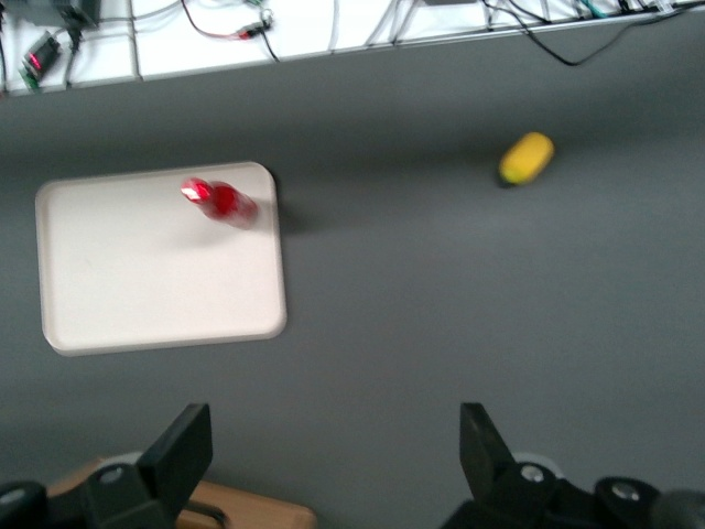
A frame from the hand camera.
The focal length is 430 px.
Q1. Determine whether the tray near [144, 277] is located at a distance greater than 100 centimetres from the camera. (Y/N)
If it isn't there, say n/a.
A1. N.

